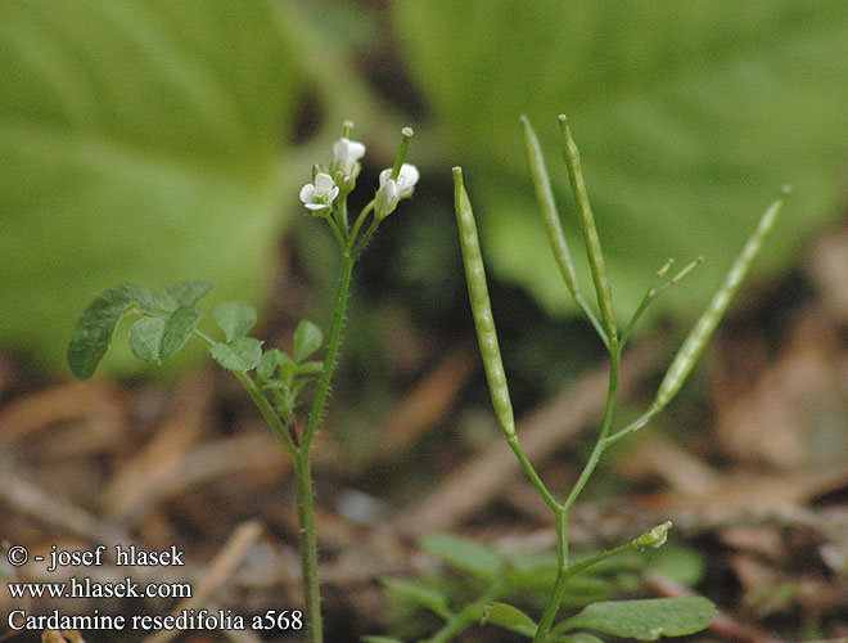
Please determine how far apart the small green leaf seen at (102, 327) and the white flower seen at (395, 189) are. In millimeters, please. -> 24 mm.
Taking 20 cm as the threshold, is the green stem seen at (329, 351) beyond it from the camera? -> No.
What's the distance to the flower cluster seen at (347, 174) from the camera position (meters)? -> 0.089 m.
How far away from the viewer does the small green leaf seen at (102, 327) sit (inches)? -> 3.4 in.
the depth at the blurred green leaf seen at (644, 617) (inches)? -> 3.5 in.
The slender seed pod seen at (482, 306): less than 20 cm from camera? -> Yes.
